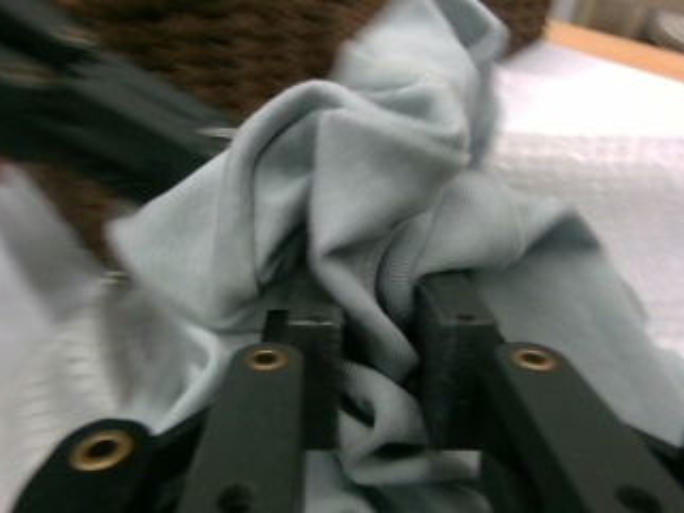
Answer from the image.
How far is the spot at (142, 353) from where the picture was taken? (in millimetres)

About 183 mm

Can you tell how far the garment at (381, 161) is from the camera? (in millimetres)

About 81 mm

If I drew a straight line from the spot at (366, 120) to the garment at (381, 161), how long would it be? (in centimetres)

About 0.7 cm

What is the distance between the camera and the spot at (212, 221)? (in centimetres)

About 8.6 cm

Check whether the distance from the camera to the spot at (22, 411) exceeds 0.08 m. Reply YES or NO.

YES

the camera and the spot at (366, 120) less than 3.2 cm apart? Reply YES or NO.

NO

